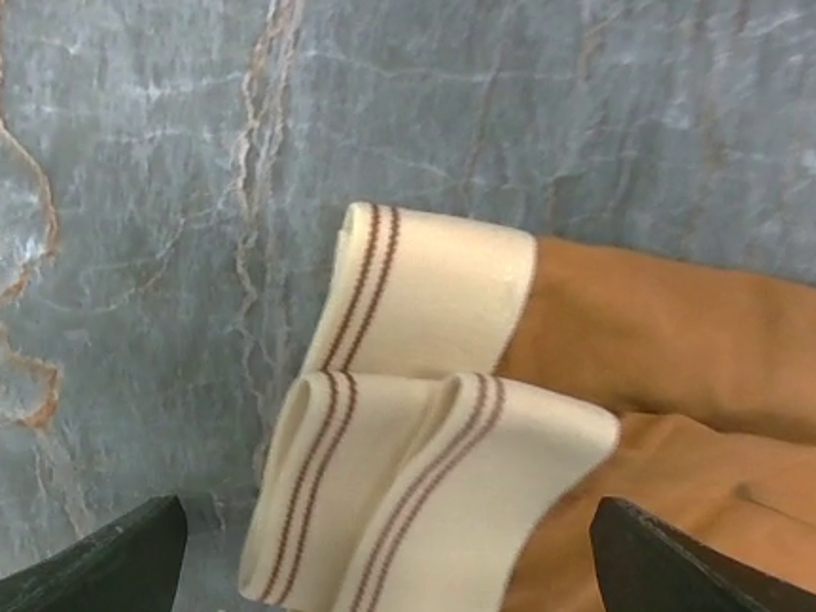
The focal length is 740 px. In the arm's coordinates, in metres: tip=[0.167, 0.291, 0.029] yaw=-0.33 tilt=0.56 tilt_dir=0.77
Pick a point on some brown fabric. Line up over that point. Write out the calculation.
Brown fabric: at (623, 330)
Where the gripper would land: (386, 516)
Error right in the picture ≈ 0.047 m
Error up in the picture ≈ 0.035 m
Picture right, in the arm's axes = (cos(yaw), sin(yaw)) = (cos(-0.33), sin(-0.33)) = (0.946, -0.324)
Picture up, in the arm's axes = (-sin(yaw), cos(yaw)) = (0.324, 0.946)
Move = error right × picture right + error up × picture up = 0.047 × (0.946, -0.324) + 0.035 × (0.324, 0.946) = (0.056, 0.018) m
Goal = tip + move = (0.167, 0.291) + (0.056, 0.018) = (0.223, 0.309) m
Distance to move = √(0.056² + 0.018²) = 0.059 m
Lined up already (within 0.02 m)? 0.059 ≥ 0.02, so no
